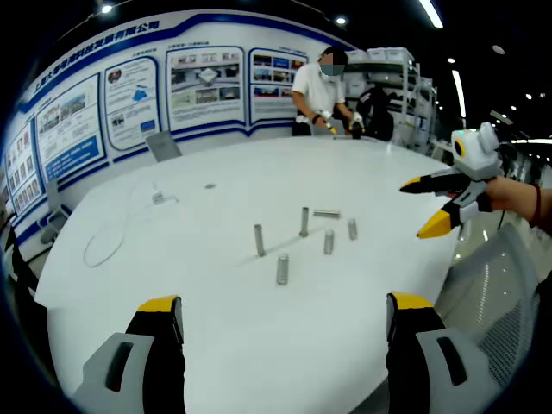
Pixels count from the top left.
Estimate depth: the spot at (369, 306). Use m.

0.2

Tell me the depth offset from the spot at (296, 170) to the spot at (293, 56). Use m.

1.3

Check: the spot at (264, 92) nearer than 1m to camera?

No.

How far away from the viewer does the spot at (191, 113) sit, in m?

1.7

